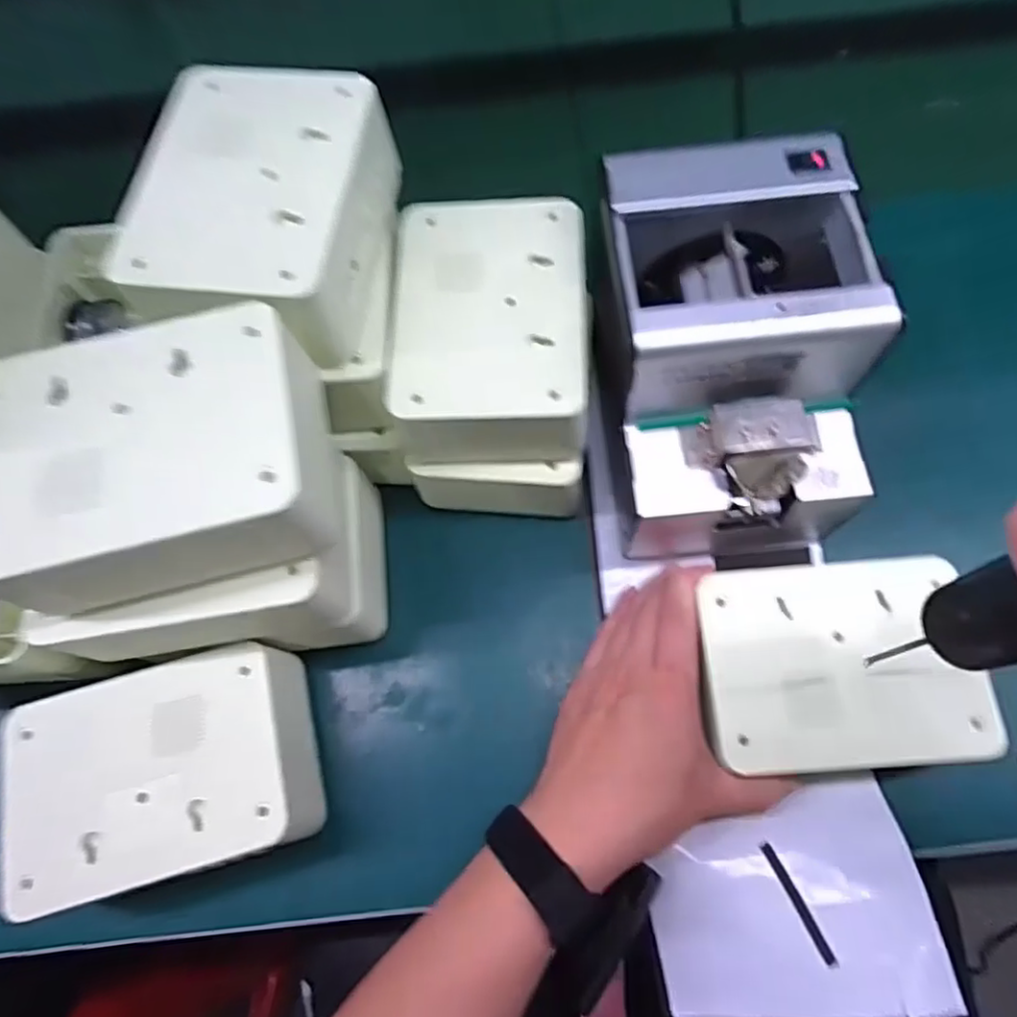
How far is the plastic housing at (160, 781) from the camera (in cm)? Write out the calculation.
Edge pixels: (0, 820), (314, 728)
Physical size ≈ 17.7 cm
Size in the image = sqrt((314 - 0)^2 + (820 - 728)^2) = 327 px
Focal length ≈ 650 px
Depth = focal length * physical size / size in the image = 650 * 17.7 / 327 = 35.2 cm
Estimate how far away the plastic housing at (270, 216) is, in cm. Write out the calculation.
Edge pixels: (367, 78), (299, 342)
Physical size ≈ 13.8 cm
Size in the image = sqrt((367 - 299)^2 + (342 - 78)^2) = 273 px
Depth = focal length * physical size / size in the image = 650 * 13.8 / 273 = 32.9 cm
